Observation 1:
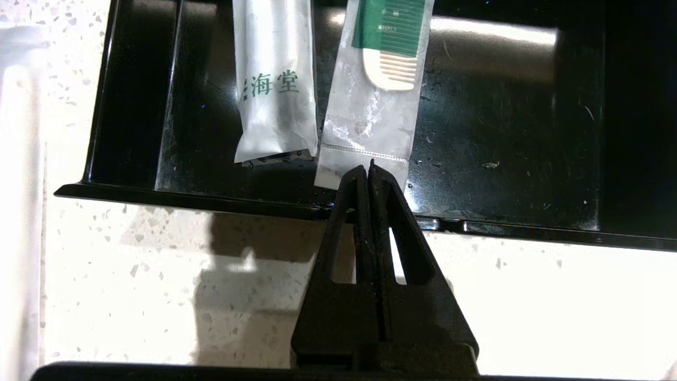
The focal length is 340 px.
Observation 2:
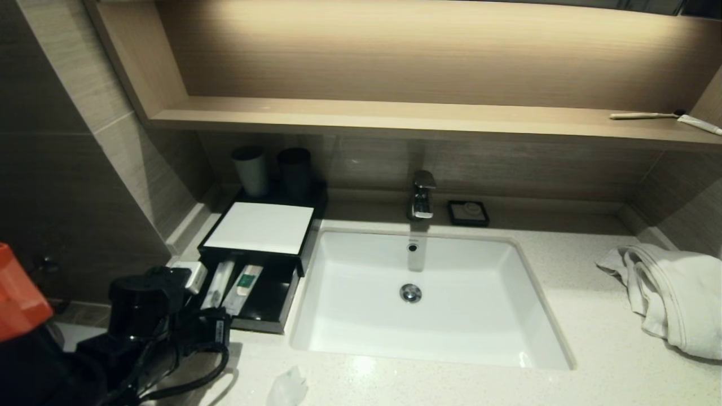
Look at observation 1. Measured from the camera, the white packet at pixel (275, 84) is 5.4 in away.
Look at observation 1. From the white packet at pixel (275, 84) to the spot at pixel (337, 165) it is 1.7 in.
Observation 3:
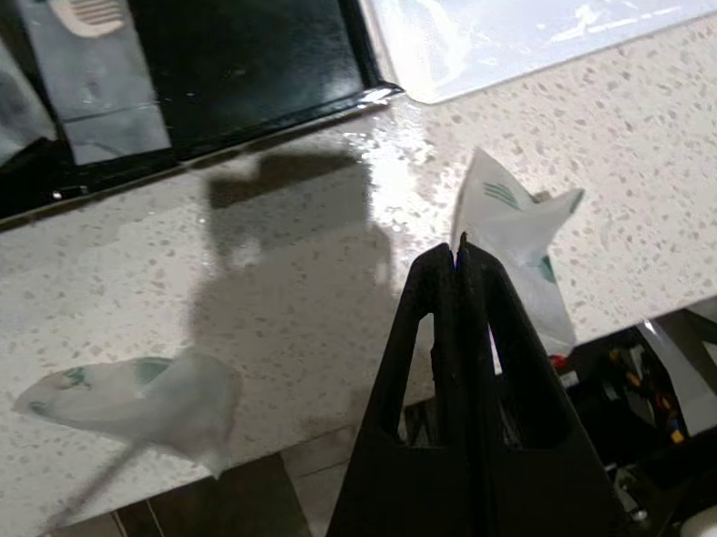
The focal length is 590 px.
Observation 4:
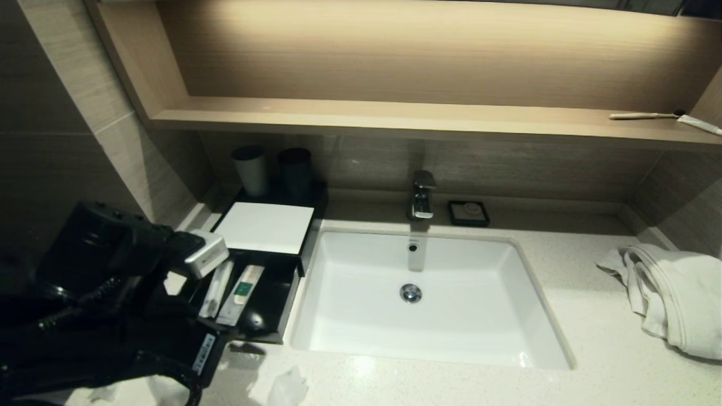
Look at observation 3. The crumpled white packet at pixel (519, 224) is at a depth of 10.5 in.
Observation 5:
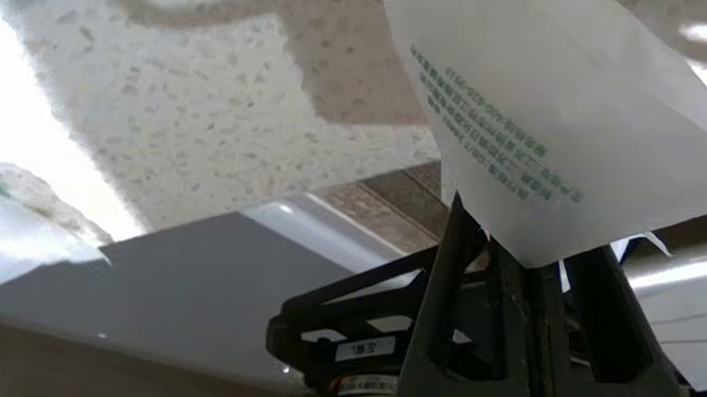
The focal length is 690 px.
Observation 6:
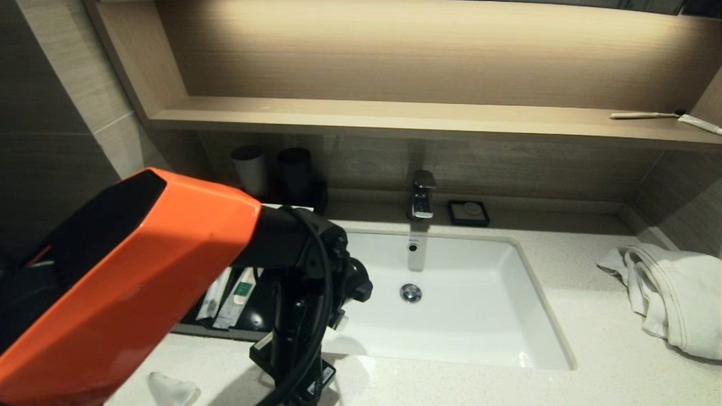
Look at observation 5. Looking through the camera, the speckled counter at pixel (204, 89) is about 6.4 in away.
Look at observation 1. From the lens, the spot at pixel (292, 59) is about 5.5 in away.
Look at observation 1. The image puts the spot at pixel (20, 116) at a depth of 6.1 in.
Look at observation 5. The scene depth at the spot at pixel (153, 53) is 6.0 in.
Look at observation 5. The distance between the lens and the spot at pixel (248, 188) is 8.2 in.
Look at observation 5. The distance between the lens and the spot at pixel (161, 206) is 8.8 in.
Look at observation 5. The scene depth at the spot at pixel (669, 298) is 11.1 in.
